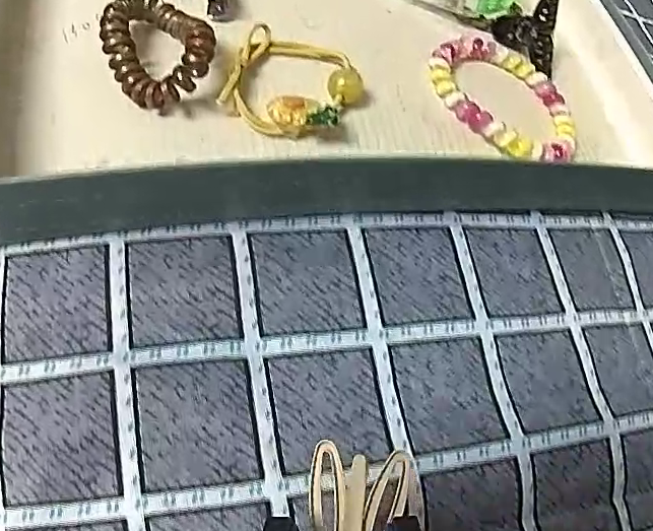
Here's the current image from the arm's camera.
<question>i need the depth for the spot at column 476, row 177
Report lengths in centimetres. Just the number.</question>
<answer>20.6</answer>
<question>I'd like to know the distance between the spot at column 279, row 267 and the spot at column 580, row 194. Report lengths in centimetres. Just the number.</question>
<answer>12.2</answer>
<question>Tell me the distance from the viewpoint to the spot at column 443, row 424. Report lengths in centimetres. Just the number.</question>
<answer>18.5</answer>
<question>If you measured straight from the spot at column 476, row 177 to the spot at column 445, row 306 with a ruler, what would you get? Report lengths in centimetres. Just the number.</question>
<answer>4.5</answer>
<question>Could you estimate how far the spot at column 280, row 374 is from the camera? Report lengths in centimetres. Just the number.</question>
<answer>18.1</answer>
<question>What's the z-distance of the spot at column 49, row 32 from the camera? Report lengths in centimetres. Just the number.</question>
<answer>22.4</answer>
